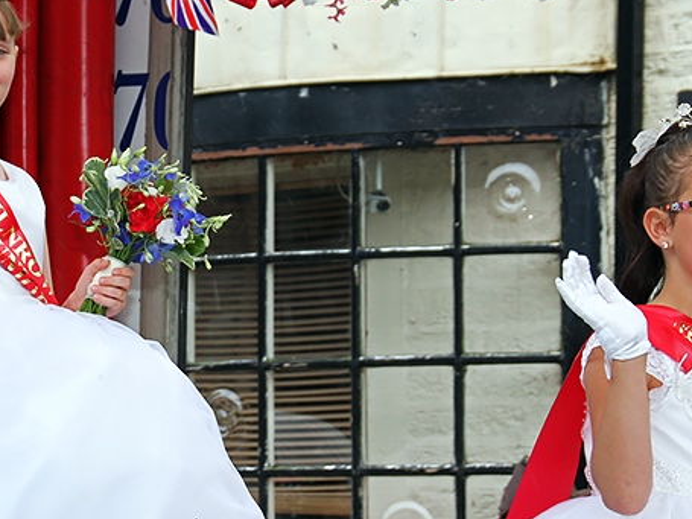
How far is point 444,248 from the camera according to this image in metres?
8.91

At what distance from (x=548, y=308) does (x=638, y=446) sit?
4262 millimetres

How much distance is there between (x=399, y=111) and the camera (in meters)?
8.96

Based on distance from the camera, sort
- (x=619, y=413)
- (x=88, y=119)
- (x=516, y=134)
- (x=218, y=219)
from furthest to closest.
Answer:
(x=516, y=134)
(x=88, y=119)
(x=218, y=219)
(x=619, y=413)

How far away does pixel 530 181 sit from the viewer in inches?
348

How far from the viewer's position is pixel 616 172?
847 cm

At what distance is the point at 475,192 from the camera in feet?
29.3

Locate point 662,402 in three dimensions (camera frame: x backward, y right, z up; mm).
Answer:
(-4846, 614, -278)

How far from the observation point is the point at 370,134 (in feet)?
29.4

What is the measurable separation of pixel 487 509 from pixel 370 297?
90cm

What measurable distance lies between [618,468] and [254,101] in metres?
4.83

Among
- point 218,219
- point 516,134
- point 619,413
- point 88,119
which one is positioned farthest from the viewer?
point 516,134

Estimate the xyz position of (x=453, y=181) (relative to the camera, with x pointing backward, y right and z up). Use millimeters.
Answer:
(-8927, 387, 278)

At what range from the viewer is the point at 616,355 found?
4449mm

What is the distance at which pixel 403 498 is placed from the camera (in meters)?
8.90

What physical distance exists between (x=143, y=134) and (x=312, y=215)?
2679mm

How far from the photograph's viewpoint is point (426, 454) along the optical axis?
8.90 meters

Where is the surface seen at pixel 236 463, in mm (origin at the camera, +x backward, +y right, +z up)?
(-9255, -407, -758)

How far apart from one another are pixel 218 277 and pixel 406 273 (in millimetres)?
777

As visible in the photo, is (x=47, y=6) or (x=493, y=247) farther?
(x=493, y=247)

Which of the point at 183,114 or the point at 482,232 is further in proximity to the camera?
the point at 482,232

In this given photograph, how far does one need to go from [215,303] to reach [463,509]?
4.19 feet
